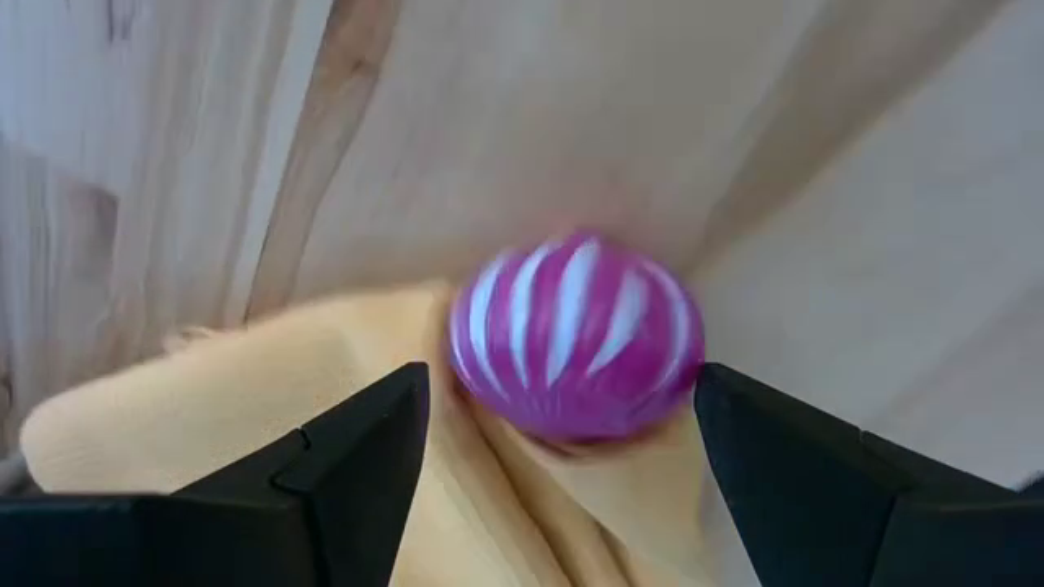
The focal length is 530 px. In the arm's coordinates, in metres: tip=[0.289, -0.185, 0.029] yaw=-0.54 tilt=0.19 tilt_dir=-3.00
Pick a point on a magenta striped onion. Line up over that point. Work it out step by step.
Magenta striped onion: pixel (578, 326)
Spot straight below the gripper: (574, 391)
Gap right in the image ≈ 0.000 m
Gap up in the image ≈ 0.014 m
Image right, in the arm's axes = (cos(yaw), sin(yaw)) = (cos(-0.54), sin(-0.54)) = (0.858, -0.514)
Image up, in the arm's axes = (-sin(yaw), cos(yaw)) = (0.514, 0.858)
Move = gap right × image right + gap up × image up = 0.000 × (0.858, -0.514) + 0.014 × (0.514, 0.858) = (0.007, 0.012) m
New position = tip + move = (0.289, -0.185) + (0.007, 0.012) = (0.296, -0.173) m
Length of the move = √(0.007² + 0.012²) = 0.014 m
Already lined up (within 0.02 m)? 0.014 < 0.02, so yes
